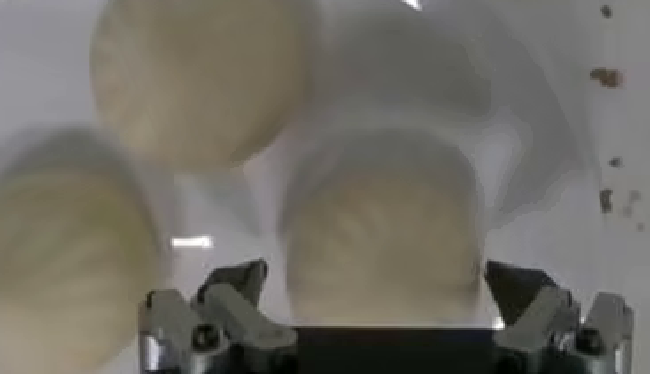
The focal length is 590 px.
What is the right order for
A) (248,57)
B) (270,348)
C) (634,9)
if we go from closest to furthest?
1. (270,348)
2. (248,57)
3. (634,9)

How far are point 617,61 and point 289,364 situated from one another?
7.60 inches

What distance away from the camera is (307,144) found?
237 millimetres

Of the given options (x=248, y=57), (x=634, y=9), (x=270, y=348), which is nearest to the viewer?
(x=270, y=348)

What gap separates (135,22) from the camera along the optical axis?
215mm

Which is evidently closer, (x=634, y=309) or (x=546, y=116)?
(x=546, y=116)

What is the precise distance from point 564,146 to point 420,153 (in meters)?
0.056

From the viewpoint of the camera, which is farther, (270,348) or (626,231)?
(626,231)

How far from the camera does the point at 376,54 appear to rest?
0.755 feet

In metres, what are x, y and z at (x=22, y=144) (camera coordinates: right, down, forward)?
(-0.116, -0.017, 0.228)

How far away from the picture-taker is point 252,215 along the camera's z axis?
0.239 meters

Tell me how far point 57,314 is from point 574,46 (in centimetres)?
22.8

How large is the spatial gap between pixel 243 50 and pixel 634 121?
171 mm

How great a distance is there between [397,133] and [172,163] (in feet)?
0.289

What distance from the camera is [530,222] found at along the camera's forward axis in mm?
235

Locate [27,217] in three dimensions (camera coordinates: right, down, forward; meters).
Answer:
(-0.105, 0.010, 0.212)

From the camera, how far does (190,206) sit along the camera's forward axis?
0.237 metres

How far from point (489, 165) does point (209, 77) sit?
0.115 m

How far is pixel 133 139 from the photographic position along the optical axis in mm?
220

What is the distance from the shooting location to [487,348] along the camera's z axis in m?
0.156

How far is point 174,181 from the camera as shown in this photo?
235 millimetres

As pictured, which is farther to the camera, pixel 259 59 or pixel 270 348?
pixel 259 59

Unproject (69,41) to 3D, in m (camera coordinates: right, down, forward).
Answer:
(-0.097, -0.055, 0.223)
